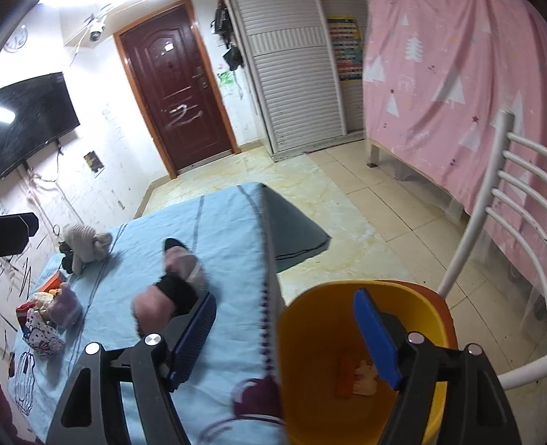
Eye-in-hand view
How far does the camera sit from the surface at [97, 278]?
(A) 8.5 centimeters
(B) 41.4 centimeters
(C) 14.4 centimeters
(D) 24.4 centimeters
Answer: (D) 24.4 centimeters
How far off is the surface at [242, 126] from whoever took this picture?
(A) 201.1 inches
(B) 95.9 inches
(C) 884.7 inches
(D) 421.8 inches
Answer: (B) 95.9 inches
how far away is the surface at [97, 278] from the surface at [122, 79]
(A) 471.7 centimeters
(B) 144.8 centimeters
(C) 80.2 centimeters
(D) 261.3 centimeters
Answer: (D) 261.3 centimeters
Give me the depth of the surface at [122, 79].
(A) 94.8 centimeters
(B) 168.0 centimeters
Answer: (B) 168.0 centimeters
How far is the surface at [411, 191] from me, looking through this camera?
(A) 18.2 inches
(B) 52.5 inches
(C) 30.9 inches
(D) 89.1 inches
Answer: (B) 52.5 inches
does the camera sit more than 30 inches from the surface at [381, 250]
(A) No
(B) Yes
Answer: (B) Yes
